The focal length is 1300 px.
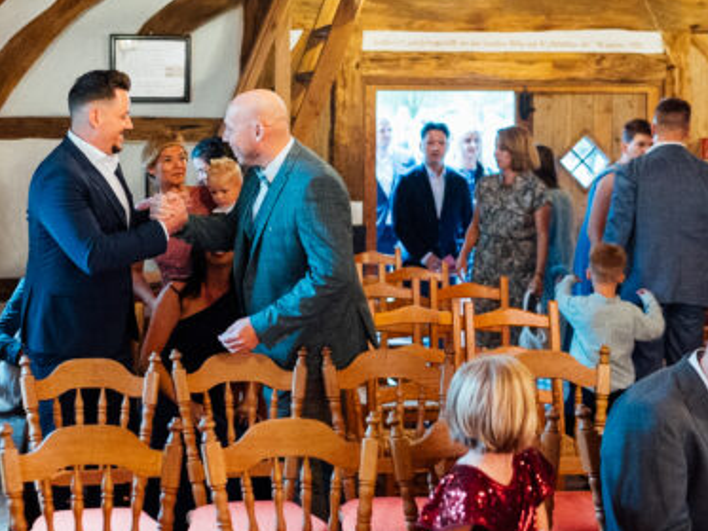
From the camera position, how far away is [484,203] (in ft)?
24.0

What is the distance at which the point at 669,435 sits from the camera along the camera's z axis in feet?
9.72

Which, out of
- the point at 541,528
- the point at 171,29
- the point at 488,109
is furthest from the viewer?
the point at 488,109

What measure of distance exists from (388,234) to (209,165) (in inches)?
217

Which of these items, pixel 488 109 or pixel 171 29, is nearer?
pixel 171 29

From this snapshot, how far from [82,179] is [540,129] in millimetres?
6615

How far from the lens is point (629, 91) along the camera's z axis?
10.4m

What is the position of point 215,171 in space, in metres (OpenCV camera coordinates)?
(-0.53, -0.36, 4.94)

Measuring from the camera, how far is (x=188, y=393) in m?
4.02

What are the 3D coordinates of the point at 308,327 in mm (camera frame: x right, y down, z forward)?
(-151, 204, 4279)

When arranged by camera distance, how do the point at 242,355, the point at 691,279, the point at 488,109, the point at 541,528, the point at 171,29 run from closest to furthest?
the point at 541,528 < the point at 242,355 < the point at 691,279 < the point at 171,29 < the point at 488,109

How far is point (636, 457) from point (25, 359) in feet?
6.17

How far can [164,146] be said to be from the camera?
5.15m

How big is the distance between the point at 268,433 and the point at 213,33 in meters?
6.23

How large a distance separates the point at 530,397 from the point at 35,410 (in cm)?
175

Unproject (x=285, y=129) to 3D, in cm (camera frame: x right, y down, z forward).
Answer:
(-23, -45, 432)

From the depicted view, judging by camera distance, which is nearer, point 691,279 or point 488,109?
point 691,279

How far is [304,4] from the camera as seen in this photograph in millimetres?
9584

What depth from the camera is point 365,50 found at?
32.8 feet

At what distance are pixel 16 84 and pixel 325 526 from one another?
574cm

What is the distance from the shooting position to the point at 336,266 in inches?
165

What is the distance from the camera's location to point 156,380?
401 centimetres

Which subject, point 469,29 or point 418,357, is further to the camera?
point 469,29
